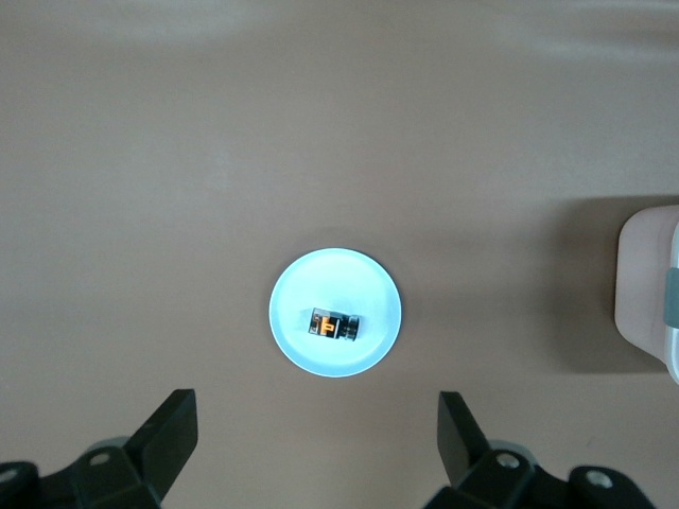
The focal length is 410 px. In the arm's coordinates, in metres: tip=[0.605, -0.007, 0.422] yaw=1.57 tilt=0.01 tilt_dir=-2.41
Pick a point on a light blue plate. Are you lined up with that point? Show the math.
Light blue plate: pixel (345, 281)
Going straight down, the gripper lands at: (338, 278)
Error right in the image ≈ 0.010 m
Error up in the image ≈ -0.004 m
Image right, in the arm's axes = (cos(yaw), sin(yaw)) = (cos(1.57), sin(1.57)) = (0.001, 1.000)
Image up, in the arm's axes = (-sin(yaw), cos(yaw)) = (-1.000, 0.001)
Move = error right * image right + error up * image up = 0.010 * (0.001, 1.000) + (-0.004) * (-1.000, 0.001) = (0.004, 0.010) m
New position = tip + move = (0.605, -0.007) + (0.004, 0.010) = (0.609, 0.003) m
Length of the move = sqrt(0.004^2 + 0.010^2) = 0.011 m
Lined up (within 0.02 m)? 0.011 < 0.02, so yes
